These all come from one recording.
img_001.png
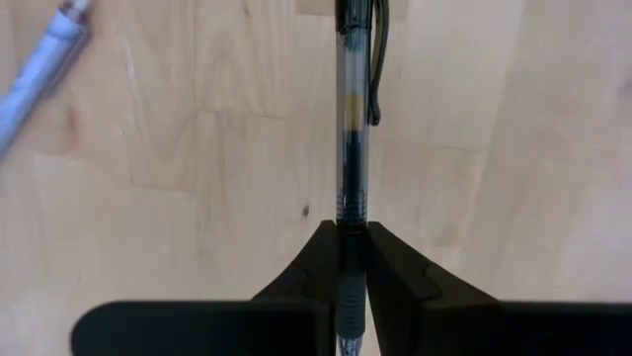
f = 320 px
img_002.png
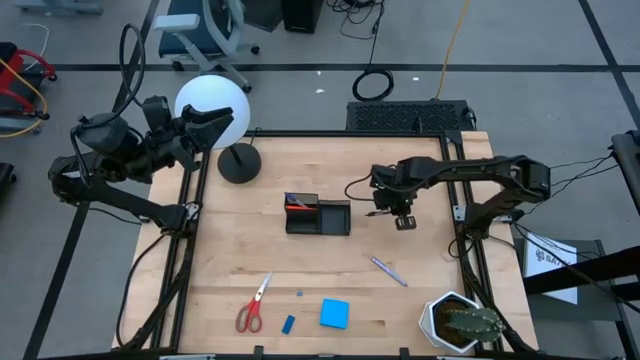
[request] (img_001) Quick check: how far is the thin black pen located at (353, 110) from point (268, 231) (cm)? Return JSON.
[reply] {"result_cm": 10.3}
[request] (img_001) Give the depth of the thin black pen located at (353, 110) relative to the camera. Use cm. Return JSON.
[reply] {"result_cm": 9.2}
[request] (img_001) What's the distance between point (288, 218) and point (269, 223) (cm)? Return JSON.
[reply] {"result_cm": 1.2}
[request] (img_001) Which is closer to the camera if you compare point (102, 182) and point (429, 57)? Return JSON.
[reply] {"result": "point (429, 57)"}
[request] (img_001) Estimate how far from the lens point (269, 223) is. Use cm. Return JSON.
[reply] {"result_cm": 17.4}
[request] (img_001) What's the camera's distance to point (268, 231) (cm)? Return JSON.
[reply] {"result_cm": 17.5}
